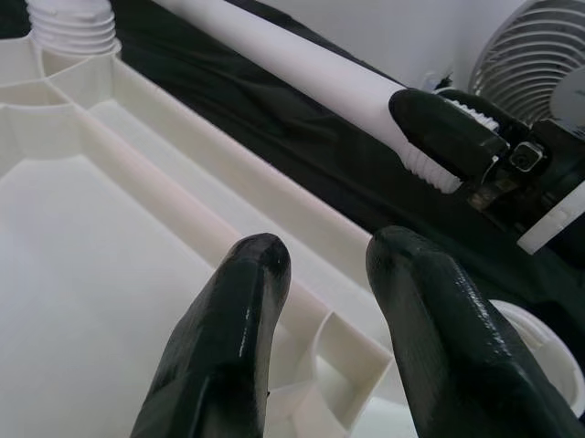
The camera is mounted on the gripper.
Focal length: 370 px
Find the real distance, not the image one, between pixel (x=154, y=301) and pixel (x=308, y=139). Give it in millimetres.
185 mm
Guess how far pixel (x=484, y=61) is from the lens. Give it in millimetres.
405 mm
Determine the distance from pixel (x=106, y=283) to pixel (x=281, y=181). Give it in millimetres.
101 mm
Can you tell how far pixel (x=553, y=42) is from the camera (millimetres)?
370 mm
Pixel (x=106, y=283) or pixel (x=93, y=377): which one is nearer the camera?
Pixel (x=93, y=377)
